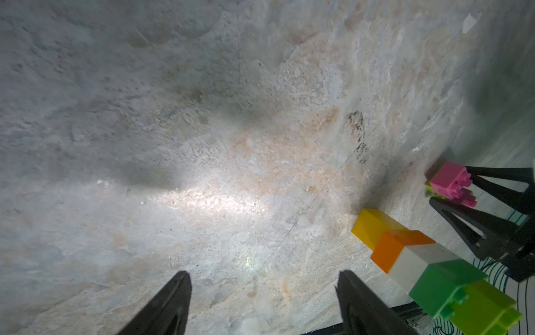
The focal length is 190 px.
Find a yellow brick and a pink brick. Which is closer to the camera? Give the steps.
Yellow brick: at (374, 222), depth ~ 20.4 cm
Pink brick: at (450, 179), depth ~ 23.6 cm
Compare the depths: 20.4 < 23.6
Answer: yellow brick
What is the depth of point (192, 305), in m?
0.174
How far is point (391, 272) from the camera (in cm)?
17.2
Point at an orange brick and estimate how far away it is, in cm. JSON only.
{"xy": [394, 240], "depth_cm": 17.4}
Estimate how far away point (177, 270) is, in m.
0.152
